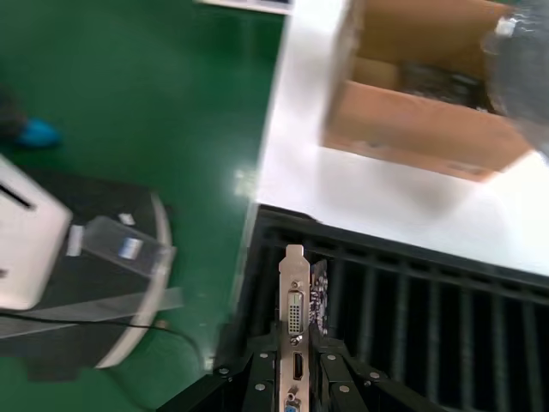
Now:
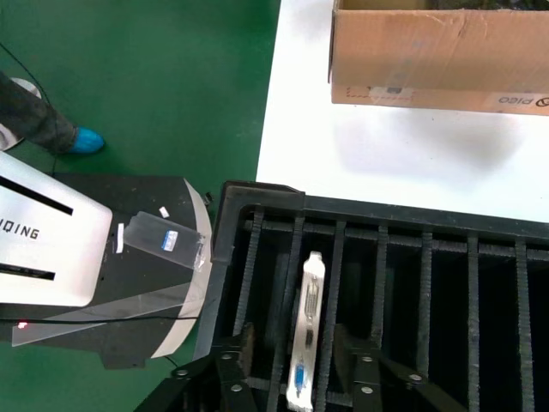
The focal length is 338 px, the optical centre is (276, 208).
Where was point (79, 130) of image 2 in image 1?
[31, 122]
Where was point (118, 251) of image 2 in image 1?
[74, 254]
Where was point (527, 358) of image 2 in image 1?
[466, 358]
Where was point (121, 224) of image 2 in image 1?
[79, 226]
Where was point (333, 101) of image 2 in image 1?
[322, 144]
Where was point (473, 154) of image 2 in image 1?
[426, 204]
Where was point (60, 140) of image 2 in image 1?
[8, 128]
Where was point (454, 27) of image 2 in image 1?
[427, 111]
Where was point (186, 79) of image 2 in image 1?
[155, 89]
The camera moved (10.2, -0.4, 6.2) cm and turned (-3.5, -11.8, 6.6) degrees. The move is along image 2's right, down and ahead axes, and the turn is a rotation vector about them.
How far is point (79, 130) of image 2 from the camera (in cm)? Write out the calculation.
Match in image 1: (31, 122)
Lens distortion: small
Without the rotation = (31, 122) rotated by (3.5, 11.8, -6.6) degrees = (114, 133)
Parallax in x = 114 - 79 = 35 px
Pixels from centre = 114 - 276 = -162 px
Depth = (focal length * move right - pixels from centre * move ahead) / parallax = (338 * 10.2 - (-162) * 6.2) / 35 = (3447.6 - (-1004.4)) / 35 = 4452 / 35 = 127.2 cm
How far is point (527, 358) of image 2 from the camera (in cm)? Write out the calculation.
Match in image 1: (466, 358)
Lens distortion: small
Without the rotation = (466, 358) rotated by (3.5, 11.8, -6.6) degrees = (583, 326)
Parallax in x = 583 - 527 = 56 px
Pixels from centre = 583 - 276 = 307 px
Depth = (focal length * move right - pixels from centre * move ahead) / parallax = (338 * 10.2 - 307 * 6.2) / 56 = (3447.6 - 1903.4) / 56 = 1544.2 / 56 = 27.6 cm
